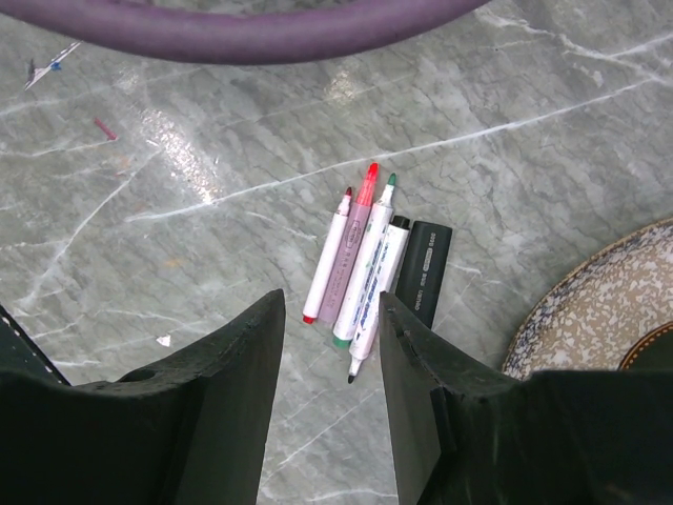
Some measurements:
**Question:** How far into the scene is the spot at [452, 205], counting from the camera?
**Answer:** Maybe 255 mm.

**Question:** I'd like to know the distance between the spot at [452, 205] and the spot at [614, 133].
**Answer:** It's about 106 mm.

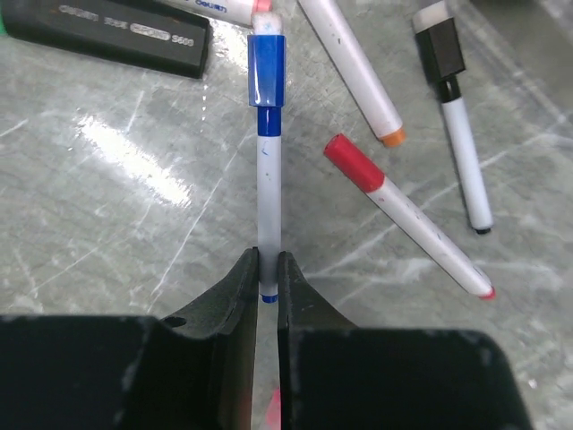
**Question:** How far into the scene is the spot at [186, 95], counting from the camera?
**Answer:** Maybe 155 mm.

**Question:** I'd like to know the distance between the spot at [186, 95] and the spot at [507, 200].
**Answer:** It's about 169 mm.

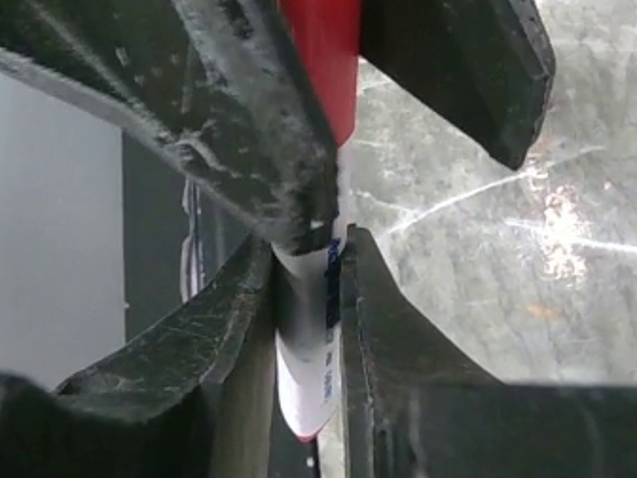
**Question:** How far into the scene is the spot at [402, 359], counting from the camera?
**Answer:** Maybe 84 mm.

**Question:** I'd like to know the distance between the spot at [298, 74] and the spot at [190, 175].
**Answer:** It's about 19 mm.

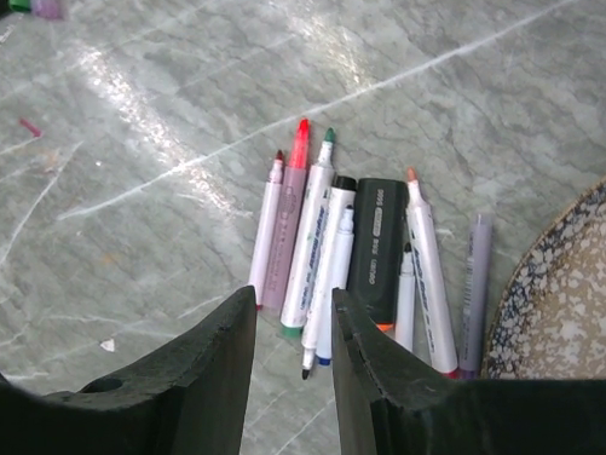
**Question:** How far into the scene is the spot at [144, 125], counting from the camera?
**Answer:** Maybe 269 mm.

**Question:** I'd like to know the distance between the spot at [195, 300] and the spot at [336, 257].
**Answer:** It's about 90 mm.

